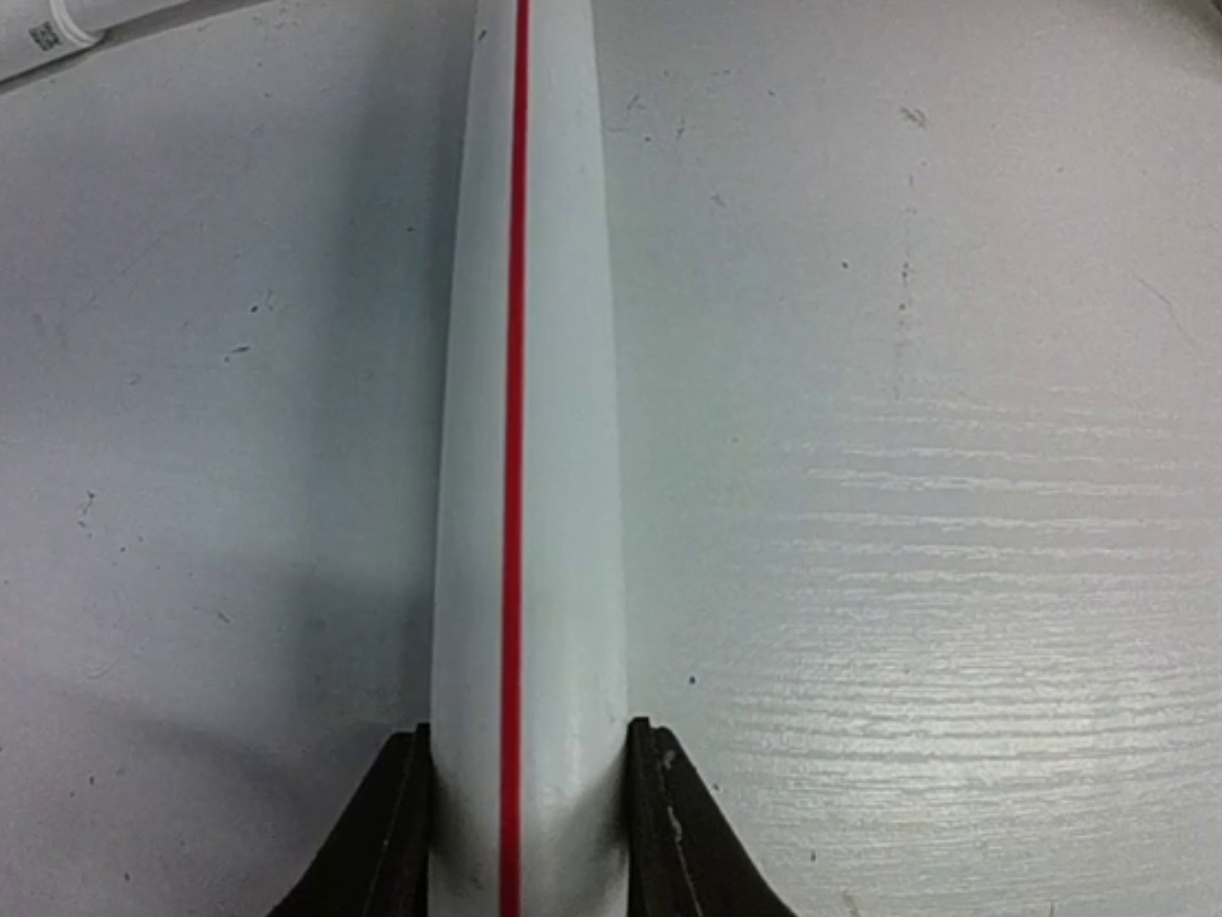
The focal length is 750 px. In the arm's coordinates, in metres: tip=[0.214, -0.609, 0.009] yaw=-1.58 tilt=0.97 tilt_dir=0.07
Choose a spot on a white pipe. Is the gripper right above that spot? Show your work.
White pipe: pixel (526, 841)
Going straight down, the gripper lands at: (547, 756)
Offset right in the image ≈ 0.001 m
Offset up in the image ≈ -0.010 m
Image right, in the arm's axes = (cos(yaw), sin(yaw)) = (cos(-1.58), sin(-1.58)) = (-0.009, -1.000)
Image up, in the arm's axes = (-sin(yaw), cos(yaw)) = (1.000, -0.009)
Move = offset right · image right + offset up · image up = 0.001 · (-0.009, -1.000) + (-0.010) · (1.000, -0.009) = (-0.010, -0.001) m
New position = tip + move = (0.214, -0.609) + (-0.010, -0.001) = (0.204, -0.610) m
Distance to move = √((-0.010)² + (-0.001)²) = 0.010 m
Lined up (within 0.02 m)? 0.010 < 0.02, so yes
